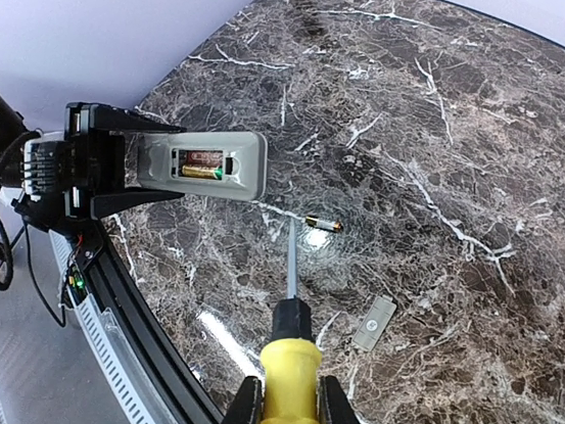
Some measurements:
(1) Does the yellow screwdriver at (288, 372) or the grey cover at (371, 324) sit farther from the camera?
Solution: The grey cover is the farther one.
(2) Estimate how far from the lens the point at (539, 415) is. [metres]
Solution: It's about 0.234 m away.
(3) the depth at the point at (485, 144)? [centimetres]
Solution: Looks like 37.6 cm.
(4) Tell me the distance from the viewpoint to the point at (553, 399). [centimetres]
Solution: 23.5 cm or so.
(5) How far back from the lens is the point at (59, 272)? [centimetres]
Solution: Looks like 56.0 cm.
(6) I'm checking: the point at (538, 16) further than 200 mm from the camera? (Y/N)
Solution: Y
